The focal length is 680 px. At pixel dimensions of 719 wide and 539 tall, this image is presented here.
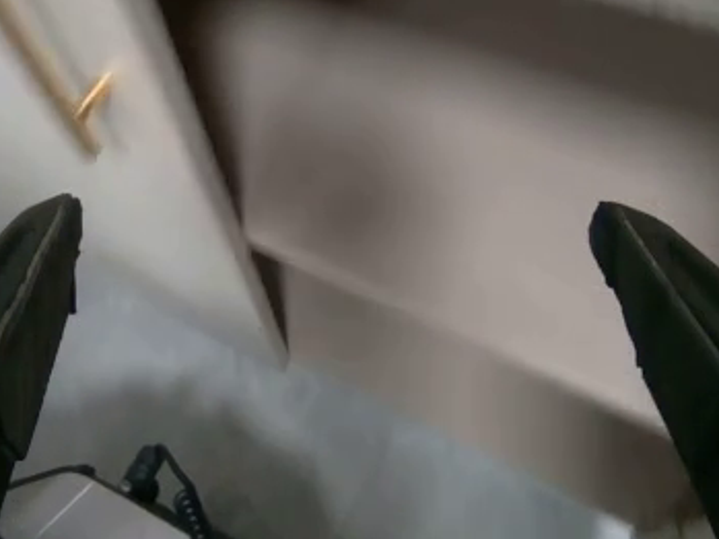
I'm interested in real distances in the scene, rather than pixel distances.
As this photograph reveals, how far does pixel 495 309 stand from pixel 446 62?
0.211m

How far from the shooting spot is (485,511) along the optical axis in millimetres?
771

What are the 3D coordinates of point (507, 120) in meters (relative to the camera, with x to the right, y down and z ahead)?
(0.115, -0.117, 0.534)

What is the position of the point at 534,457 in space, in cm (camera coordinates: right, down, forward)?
(16.8, 18.2, 68.0)

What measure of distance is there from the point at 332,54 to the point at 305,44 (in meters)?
0.025

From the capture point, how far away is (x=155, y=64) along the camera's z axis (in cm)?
27.6

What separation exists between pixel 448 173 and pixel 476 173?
2.2 centimetres

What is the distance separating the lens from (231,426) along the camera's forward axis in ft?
2.744

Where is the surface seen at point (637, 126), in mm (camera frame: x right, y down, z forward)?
(210, -109, 526)

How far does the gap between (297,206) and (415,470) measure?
0.407m

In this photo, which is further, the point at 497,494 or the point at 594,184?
the point at 497,494

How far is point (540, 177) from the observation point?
20.31 inches

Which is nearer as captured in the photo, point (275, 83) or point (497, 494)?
point (275, 83)

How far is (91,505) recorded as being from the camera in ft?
2.002

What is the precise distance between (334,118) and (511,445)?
0.370 meters

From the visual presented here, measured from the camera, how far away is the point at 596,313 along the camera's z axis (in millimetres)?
471

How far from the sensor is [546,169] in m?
0.518

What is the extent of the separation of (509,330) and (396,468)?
38.3cm

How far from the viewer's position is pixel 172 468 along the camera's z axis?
80.7cm

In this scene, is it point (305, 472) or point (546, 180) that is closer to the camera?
point (546, 180)

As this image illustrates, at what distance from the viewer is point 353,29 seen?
56.0 cm
